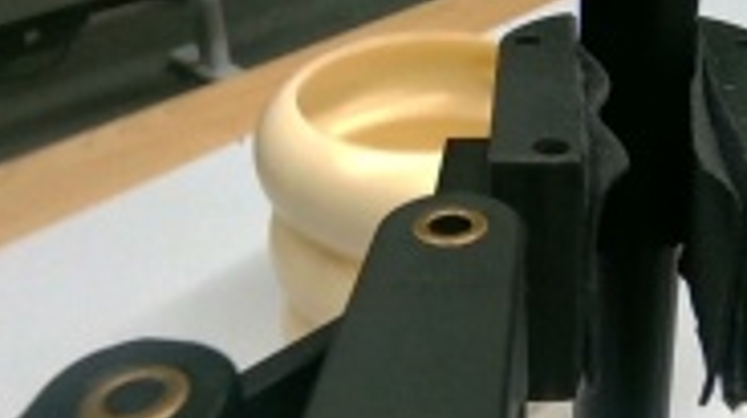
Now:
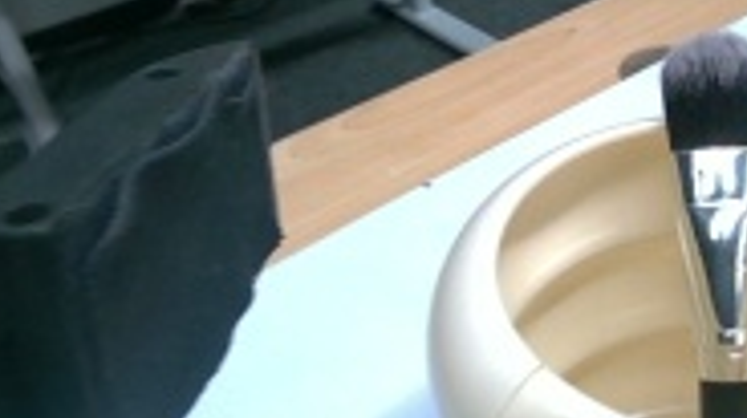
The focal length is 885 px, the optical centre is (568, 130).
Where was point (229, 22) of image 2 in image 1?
[8, 82]
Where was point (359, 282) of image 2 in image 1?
[186, 205]
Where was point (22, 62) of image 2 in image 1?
out of view
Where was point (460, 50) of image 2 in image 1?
hidden
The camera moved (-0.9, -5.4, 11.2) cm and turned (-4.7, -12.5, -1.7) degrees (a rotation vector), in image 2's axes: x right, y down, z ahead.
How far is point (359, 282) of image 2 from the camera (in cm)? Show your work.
Match in image 1: (186, 205)
Lens distortion: small
Corrected for the turn = (186, 205) rotated by (4.7, 12.5, 1.7) degrees = (398, 122)
Shift in y = 122 - 282 = -160 px
Pixels from centre = 122 - 130 = -8 px
Depth = (focal length · move down - pixels from centre · move ahead) / shift = (885 · (-5.4) - (-8) · 11.2) / (-160) = (-4779 - (-89.6)) / (-160) = -4689.4 / (-160) = 29.3 cm
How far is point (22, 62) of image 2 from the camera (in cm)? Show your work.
Match in image 1: out of view, so can't triangulate
Depth by eye ≈ 136.0 cm
